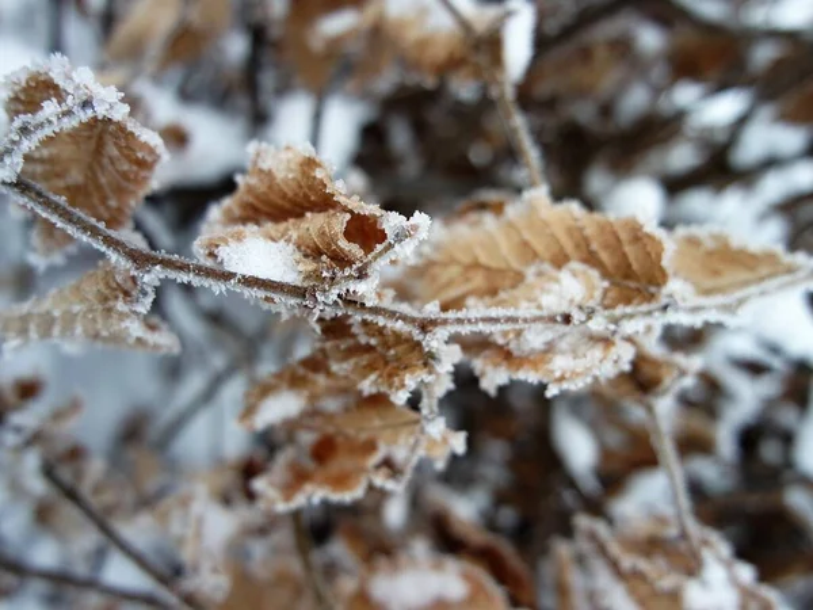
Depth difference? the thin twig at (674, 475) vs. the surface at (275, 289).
Roughly 0.065 m farther from the camera.
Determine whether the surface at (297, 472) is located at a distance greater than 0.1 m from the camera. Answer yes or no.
Yes
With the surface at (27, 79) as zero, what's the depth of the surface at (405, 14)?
Roughly 0.129 m farther from the camera.
